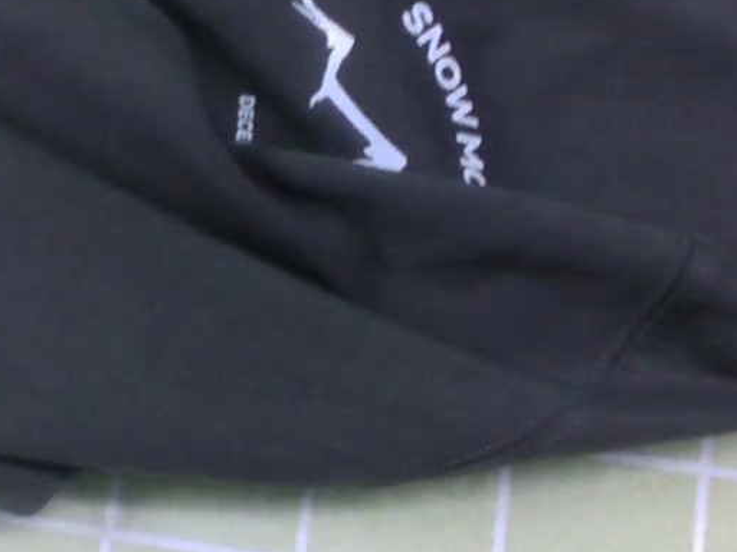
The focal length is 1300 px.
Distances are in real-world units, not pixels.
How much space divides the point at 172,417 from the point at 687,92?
165 mm

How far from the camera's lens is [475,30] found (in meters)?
0.369

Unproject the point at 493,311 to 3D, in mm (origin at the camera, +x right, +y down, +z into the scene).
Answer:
(32, 9, 344)

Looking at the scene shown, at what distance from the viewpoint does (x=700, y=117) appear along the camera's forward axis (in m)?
0.370

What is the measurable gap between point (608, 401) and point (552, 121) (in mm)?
78

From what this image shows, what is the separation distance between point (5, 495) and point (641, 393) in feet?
0.536

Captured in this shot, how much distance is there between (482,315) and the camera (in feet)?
1.127

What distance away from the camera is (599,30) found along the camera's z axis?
0.373 metres

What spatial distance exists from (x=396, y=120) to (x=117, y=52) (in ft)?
0.257

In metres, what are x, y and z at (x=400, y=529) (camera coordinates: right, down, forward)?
(0.008, 0.064, 0.329)

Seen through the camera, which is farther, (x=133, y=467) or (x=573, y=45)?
(x=573, y=45)

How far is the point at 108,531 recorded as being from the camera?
1.047ft

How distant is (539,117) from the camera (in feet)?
1.195

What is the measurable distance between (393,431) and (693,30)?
0.458 ft

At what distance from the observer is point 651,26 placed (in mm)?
374

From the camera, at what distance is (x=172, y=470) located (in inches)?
12.72

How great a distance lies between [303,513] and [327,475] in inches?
0.45

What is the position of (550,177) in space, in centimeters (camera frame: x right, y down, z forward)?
(4.8, -2.6, 36.0)

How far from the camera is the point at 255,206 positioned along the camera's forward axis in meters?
0.343
